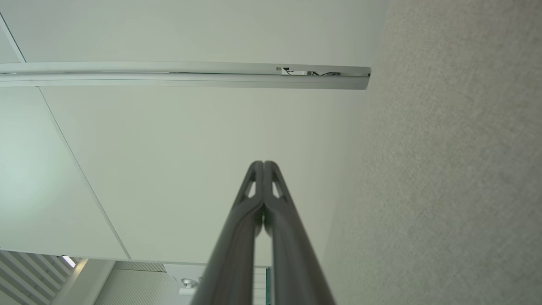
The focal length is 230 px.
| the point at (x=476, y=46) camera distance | 16 centimetres |
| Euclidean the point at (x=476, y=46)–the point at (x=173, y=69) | 65 centimetres |
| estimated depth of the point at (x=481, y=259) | 15 centimetres |
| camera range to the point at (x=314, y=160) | 80 centimetres |
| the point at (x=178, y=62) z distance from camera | 62 centimetres |
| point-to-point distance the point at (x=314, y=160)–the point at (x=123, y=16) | 69 centimetres |
